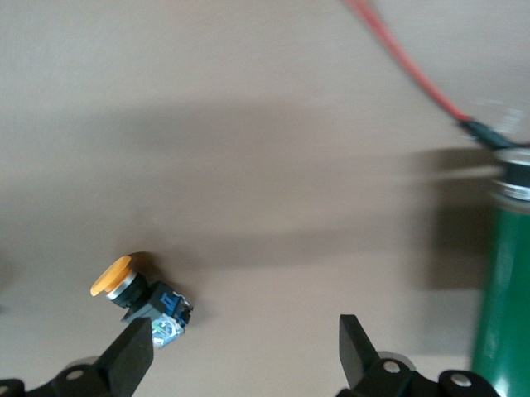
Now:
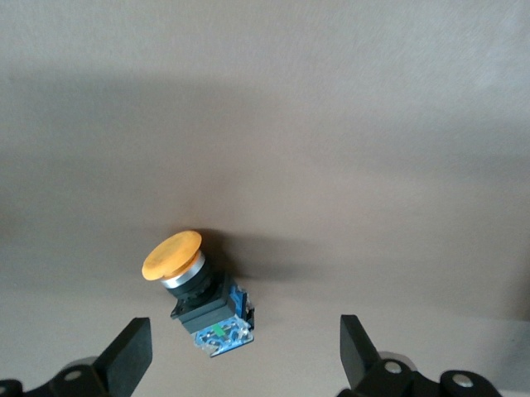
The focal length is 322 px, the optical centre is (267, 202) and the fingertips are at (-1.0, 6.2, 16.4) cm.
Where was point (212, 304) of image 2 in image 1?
[144, 308]
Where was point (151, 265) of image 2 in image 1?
[95, 285]
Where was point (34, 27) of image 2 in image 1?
out of view
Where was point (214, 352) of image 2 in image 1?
[158, 344]
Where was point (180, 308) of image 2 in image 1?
[128, 314]
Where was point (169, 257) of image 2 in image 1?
[104, 277]
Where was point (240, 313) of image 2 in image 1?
[171, 312]
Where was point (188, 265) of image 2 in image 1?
[120, 281]
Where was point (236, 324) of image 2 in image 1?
[167, 321]
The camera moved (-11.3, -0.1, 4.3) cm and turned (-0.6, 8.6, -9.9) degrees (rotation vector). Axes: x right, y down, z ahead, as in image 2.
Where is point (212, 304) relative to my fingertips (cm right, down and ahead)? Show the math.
In image 1: (144, 308)
Lens distortion: small
Corrected for the turn = (144, 308) rotated by (0.6, -8.6, 9.9) degrees = (68, 284)
Shift in x = 68 - 212 = -144 px
Pixels from centre = 68 - 267 = -199 px
Depth = (focal length * move right - pixels from centre * move ahead) / shift = (322 * (-11.3) - (-199) * 4.3) / (-144) = (-3638.6 - (-855.7)) / (-144) = -2782.9 / (-144) = 19.3 cm
Right of the camera = (x - centre x) * depth / focal length = (212 - 267) * 19.3 / 322 = -3.3 cm
Down from the camera = (y - centre y) * depth / focal length = (304 - 202) * 19.3 / 322 = 6.1 cm
From the fingertips = (right, down, depth) - fingertips = (-3.3, 6.1, 19.3) - (-1.0, 6.2, 16.4) = (-2.3, -0.1, 2.9) cm
Between the fingers? no
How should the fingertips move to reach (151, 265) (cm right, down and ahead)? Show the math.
In image 1: (95, 285)
Lens distortion: small
Corrected for the turn = (95, 285) rotated by (0.6, -8.6, 9.9) degrees = (14, 251)
Shift in x = 14 - 151 = -137 px
Pixels from centre = 14 - 267 = -253 px
Depth = (focal length * move right - pixels from centre * move ahead) / shift = (322 * (-11.3) - (-253) * 4.3) / (-137) = (-3638.6 - (-1087.9)) / (-137) = -2550.7 / (-137) = 18.6 cm
Right of the camera = (x - centre x) * depth / focal length = (151 - 267) * 18.6 / 322 = -6.7 cm
Down from the camera = (y - centre y) * depth / focal length = (265 - 202) * 18.6 / 322 = 3.6 cm
From the fingertips = (right, down, depth) - fingertips = (-6.7, 3.6, 18.6) - (-1.0, 6.2, 16.4) = (-5.7, -2.6, 2.2) cm
Between the fingers? no
